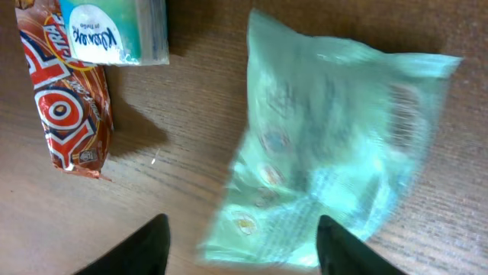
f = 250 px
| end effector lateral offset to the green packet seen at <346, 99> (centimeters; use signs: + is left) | -4 |
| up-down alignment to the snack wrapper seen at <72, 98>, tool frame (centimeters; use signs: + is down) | -3 |
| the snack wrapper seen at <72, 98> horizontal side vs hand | left |
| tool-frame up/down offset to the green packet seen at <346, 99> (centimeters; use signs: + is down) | -4 |
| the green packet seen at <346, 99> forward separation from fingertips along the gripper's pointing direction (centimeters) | 3 |
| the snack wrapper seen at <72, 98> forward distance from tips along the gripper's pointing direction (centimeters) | 8 |
